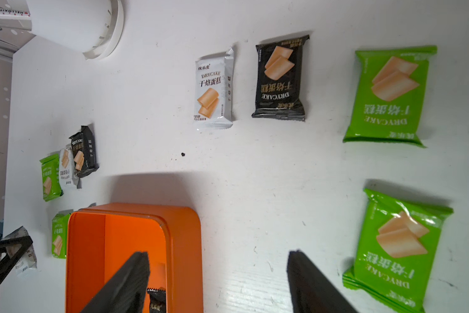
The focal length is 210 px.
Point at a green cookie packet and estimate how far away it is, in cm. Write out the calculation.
Location: (390, 271)
Opposite edges: (383, 303), (408, 202)
Apparent span = √((408 - 383)² + (303 - 202)²) = 104 px
True span ≈ 7.5 cm
Depth = focal length × true span / apparent span = 210 × 7.5 / 104 = 15.1 cm
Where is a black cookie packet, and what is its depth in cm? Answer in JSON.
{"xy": [157, 294], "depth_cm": 24.5}
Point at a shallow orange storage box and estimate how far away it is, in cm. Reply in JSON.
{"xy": [111, 230], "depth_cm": 33.2}
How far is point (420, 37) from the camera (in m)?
0.173
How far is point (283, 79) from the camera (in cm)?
21.0
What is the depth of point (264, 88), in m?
0.219
